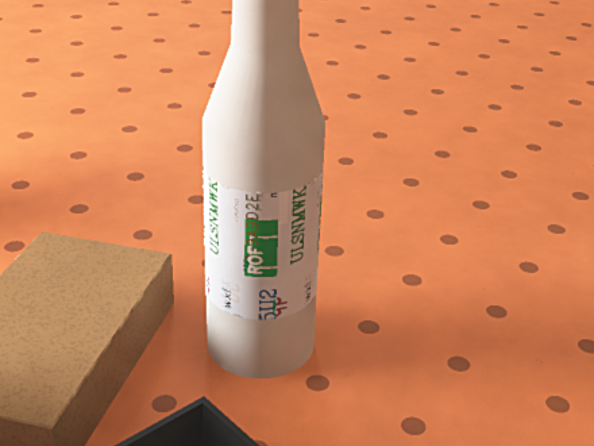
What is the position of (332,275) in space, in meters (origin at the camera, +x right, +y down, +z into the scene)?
(0.023, 0.033, 0.562)

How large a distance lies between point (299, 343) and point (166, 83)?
405mm

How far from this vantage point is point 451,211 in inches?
24.94

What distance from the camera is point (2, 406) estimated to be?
0.405 metres

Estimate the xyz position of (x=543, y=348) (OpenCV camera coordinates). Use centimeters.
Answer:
(14.2, 7.2, 50.6)

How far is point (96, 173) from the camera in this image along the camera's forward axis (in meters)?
0.664

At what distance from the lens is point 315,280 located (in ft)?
1.540

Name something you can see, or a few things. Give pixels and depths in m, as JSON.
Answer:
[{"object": "bottle", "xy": [262, 168], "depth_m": 0.411}, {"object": "box", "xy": [38, 357], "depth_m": 0.433}]

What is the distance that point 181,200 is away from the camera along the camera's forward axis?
63.4 cm

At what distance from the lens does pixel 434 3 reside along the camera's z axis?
1046 millimetres

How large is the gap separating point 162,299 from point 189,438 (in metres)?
0.108

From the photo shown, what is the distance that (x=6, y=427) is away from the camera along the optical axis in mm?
402

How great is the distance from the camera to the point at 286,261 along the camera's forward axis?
44.2cm
